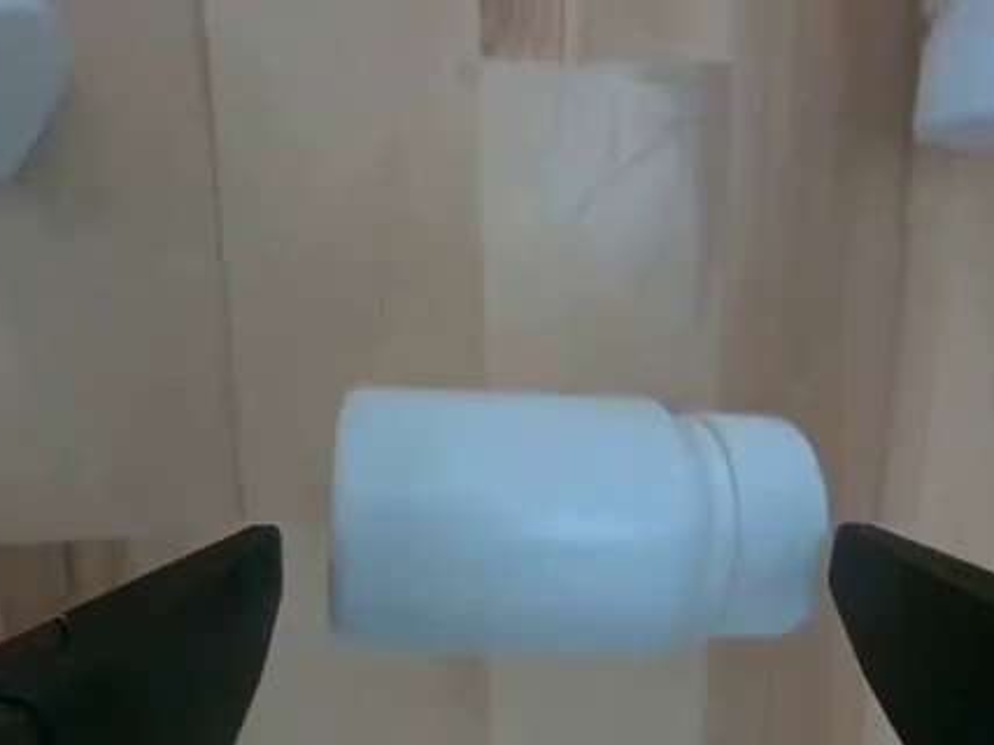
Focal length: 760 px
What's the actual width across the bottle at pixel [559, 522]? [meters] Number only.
0.036
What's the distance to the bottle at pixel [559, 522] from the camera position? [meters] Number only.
0.100
